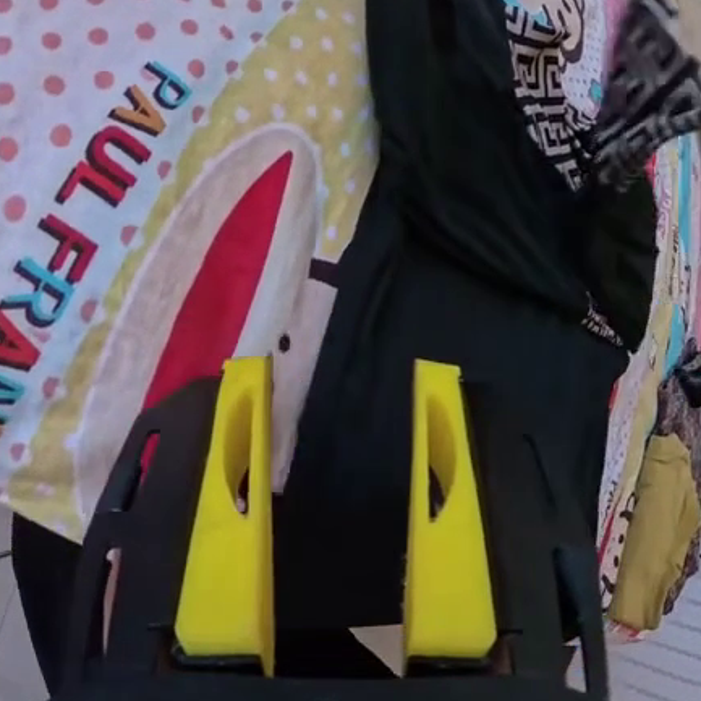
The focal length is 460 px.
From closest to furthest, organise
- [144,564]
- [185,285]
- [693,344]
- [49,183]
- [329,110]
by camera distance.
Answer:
[144,564] → [49,183] → [185,285] → [329,110] → [693,344]

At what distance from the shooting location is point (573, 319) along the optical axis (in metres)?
0.357

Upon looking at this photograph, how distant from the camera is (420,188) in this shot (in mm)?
207

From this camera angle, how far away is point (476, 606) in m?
0.064

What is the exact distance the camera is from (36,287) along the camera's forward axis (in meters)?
0.117

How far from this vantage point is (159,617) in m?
0.061

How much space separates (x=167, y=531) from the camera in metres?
0.074

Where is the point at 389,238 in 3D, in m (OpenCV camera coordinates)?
(0.017, -0.050, 0.201)

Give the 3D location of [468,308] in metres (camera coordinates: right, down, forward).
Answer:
(0.069, -0.025, 0.261)

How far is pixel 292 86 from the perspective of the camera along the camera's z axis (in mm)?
178

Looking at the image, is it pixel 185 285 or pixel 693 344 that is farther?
pixel 693 344

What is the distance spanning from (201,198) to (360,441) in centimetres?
11.9

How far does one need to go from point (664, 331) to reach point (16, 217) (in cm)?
75.2

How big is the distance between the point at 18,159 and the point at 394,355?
0.172 m

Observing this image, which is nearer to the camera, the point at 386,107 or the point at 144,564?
the point at 144,564

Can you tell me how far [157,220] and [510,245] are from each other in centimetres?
22.5

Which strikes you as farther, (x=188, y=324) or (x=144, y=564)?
(x=188, y=324)

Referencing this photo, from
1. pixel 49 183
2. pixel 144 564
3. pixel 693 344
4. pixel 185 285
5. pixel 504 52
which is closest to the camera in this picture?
pixel 144 564

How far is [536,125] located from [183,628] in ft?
1.227

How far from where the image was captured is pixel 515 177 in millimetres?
296

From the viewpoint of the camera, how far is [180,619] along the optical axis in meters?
0.061

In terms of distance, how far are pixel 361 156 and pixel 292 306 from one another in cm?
8.6

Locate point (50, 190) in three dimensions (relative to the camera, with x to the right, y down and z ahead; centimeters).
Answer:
(-9.0, -4.9, 11.7)
